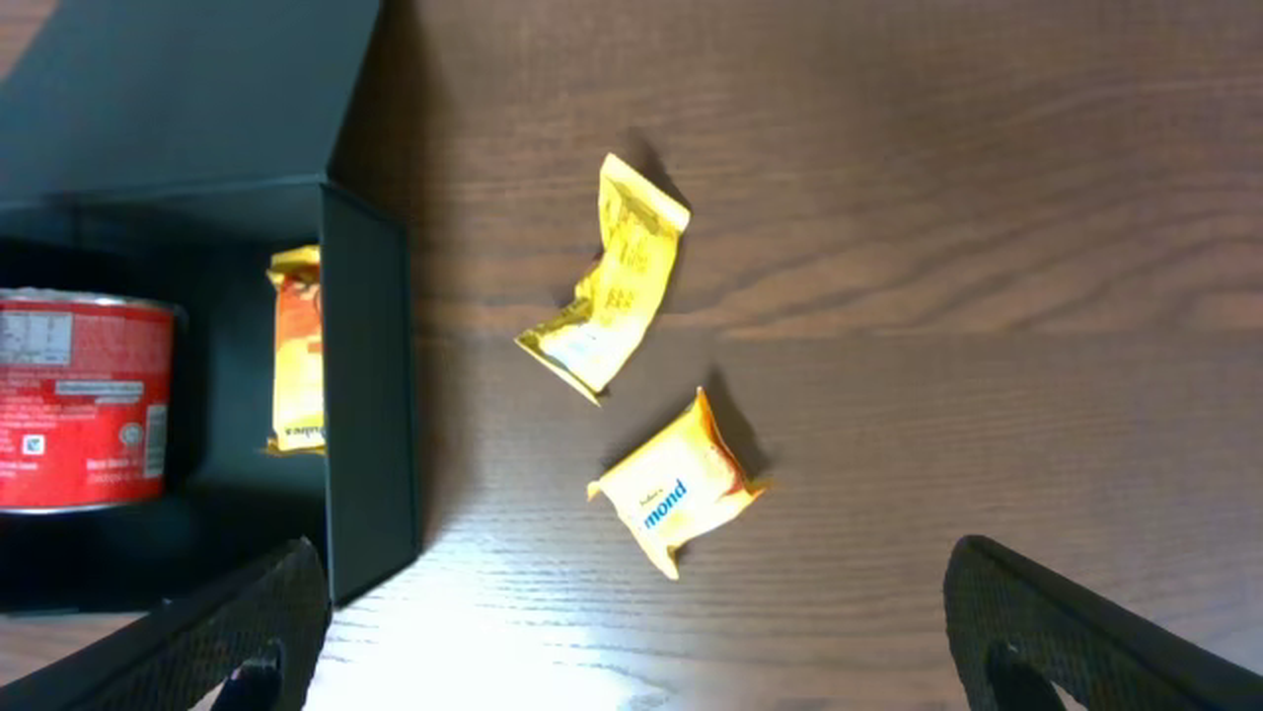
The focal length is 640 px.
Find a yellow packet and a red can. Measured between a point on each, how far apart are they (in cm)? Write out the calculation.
Yellow packet: at (585, 342), depth: about 30.1 cm
Red can: at (85, 342), depth: about 28.8 cm
Gap in the image plane: about 22.6 cm
Depth gap = 30.1 - 28.8 = 1.3 cm
Total distance = sqrt(gap in the image plane^2 + depth gap^2) = sqrt(22.6^2 + 1.3^2) = 22.6 cm
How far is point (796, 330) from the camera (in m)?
0.33
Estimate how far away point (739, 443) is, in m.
0.33
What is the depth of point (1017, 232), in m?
0.32
